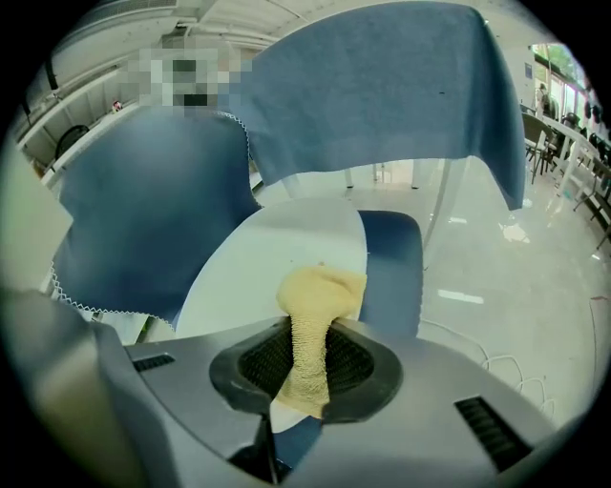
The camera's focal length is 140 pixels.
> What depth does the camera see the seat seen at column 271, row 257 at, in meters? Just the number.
0.219
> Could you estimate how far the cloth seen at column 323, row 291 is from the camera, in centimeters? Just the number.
10.6
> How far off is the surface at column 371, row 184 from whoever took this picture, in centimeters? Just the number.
107.5
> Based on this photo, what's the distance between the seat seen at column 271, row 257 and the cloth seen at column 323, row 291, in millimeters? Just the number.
133
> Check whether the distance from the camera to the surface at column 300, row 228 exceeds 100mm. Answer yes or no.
yes
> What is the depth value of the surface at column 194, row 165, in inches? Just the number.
9.2
